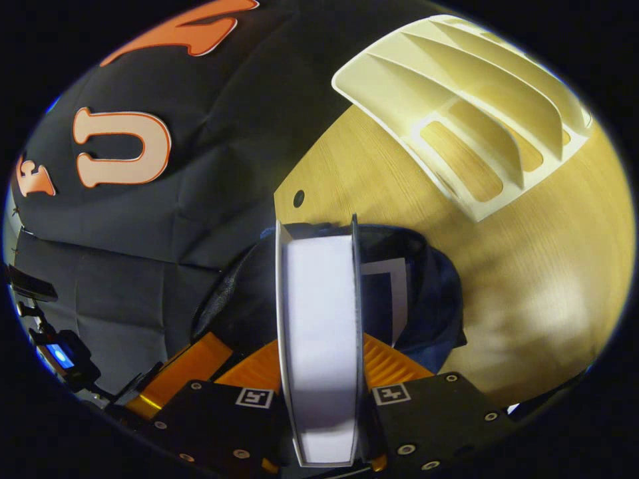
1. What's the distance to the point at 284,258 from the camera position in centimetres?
about 11.5 centimetres
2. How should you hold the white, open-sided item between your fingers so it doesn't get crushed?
Gently, by its firm sides
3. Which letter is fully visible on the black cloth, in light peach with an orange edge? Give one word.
U
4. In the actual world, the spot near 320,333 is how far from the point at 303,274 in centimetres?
about 3.7 centimetres
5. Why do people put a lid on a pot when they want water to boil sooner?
The lid keeps heat and steam in, so the water warms up faster.
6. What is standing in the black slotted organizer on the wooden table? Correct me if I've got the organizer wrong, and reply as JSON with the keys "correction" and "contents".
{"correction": "the slotted organizer is cream-coloured, not black", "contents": "nothing"}
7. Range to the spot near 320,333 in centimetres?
about 9.9 centimetres
